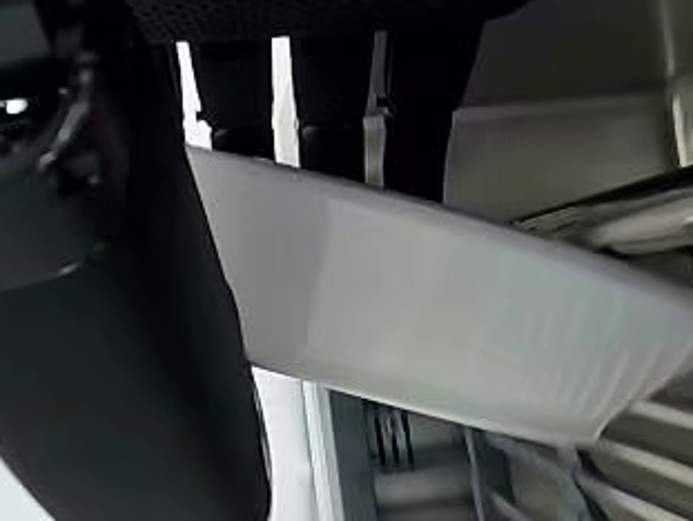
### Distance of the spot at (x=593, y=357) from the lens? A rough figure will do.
Approx. 13 centimeters

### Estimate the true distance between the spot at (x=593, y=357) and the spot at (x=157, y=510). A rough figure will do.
Approx. 8 centimeters

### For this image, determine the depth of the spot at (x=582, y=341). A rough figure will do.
Approx. 12 centimeters

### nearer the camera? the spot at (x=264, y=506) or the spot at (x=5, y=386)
The spot at (x=5, y=386)

